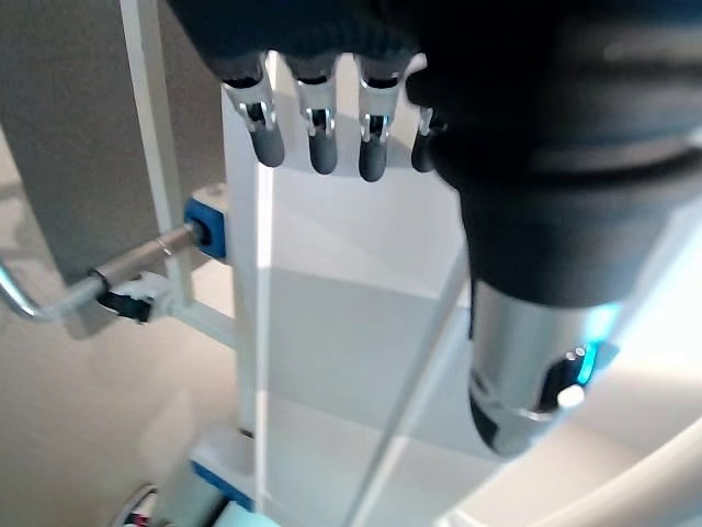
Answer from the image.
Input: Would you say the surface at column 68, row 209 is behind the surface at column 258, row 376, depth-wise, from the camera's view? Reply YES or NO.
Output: YES
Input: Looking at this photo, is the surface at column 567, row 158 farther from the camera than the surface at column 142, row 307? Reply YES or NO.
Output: NO
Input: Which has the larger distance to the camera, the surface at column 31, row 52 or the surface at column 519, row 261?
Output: surface at column 31, row 52
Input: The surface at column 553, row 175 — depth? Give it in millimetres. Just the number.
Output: 48
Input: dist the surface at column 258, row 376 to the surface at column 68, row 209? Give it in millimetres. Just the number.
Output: 444
